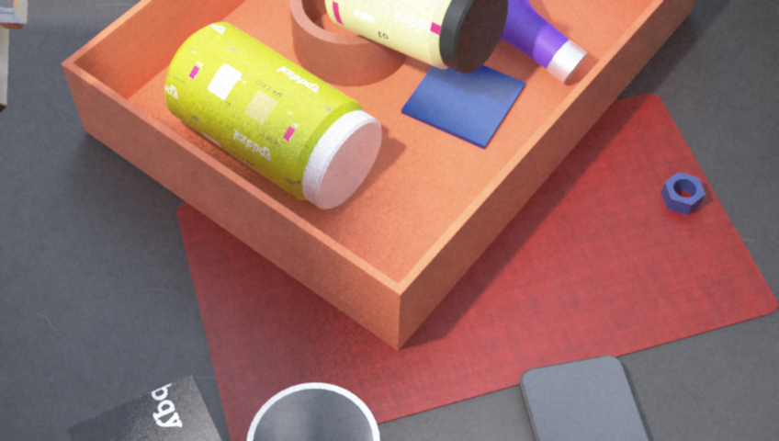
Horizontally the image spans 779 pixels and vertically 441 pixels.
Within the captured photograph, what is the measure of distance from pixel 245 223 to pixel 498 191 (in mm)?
174

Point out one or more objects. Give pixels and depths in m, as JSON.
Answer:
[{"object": "tile", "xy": [464, 102], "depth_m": 0.827}, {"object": "jar", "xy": [272, 115], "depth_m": 0.729}]

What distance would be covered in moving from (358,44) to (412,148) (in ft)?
0.286

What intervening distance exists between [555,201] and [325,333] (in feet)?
0.646

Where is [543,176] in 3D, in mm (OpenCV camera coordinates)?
(112, -32, 787)

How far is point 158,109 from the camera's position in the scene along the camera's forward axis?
82.6 cm

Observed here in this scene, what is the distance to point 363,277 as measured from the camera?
2.209 ft

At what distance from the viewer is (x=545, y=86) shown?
0.844 m

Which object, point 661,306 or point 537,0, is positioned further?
point 537,0

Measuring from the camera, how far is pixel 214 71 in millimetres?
748

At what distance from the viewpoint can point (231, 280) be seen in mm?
746

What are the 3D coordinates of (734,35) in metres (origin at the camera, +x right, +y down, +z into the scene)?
(0.283, -0.152, 0.883)

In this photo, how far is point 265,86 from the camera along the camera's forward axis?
2.417 feet

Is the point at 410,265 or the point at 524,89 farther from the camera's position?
the point at 524,89

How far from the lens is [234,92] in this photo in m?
0.740

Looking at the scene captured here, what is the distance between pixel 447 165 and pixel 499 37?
0.102 metres

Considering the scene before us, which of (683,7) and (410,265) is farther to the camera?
(683,7)

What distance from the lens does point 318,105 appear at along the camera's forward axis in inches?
28.65
